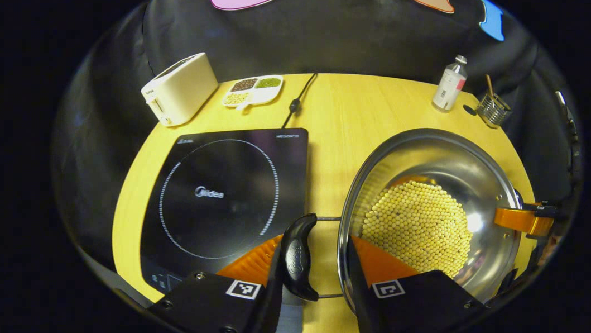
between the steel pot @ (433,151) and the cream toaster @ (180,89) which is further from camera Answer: The cream toaster.
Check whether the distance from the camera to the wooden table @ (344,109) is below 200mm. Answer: Nope.
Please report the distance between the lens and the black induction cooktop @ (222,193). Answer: 217mm.
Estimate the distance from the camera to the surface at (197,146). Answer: 275mm.
